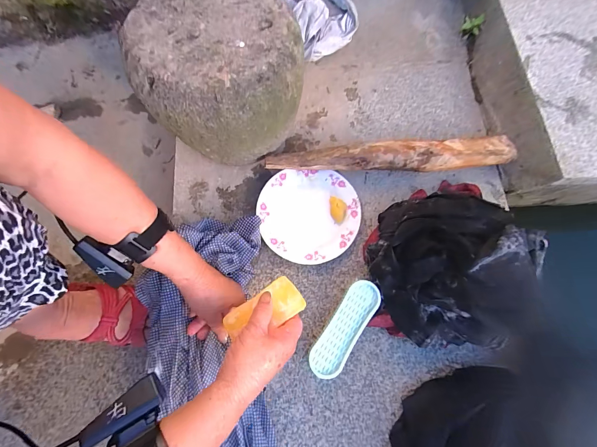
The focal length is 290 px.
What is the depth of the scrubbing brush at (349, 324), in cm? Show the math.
Opposite edges: (372, 282), (316, 376)
Actual size across the view ≈ 16.8 cm
Size in the image = √((372 − 316)² + (376 − 282)²) = 109 px
Distance = focal length × actual size ÷ size in the image = 290 × 16.8 ÷ 109 = 44.7 cm
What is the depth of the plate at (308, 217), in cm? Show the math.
Opposite edges: (255, 213), (361, 213)
Actual size across the view ≈ 18.4 cm
Size in the image = 361 − 255 = 106 px
Distance = focal length × actual size ÷ size in the image = 290 × 18.4 ÷ 106 = 50.3 cm
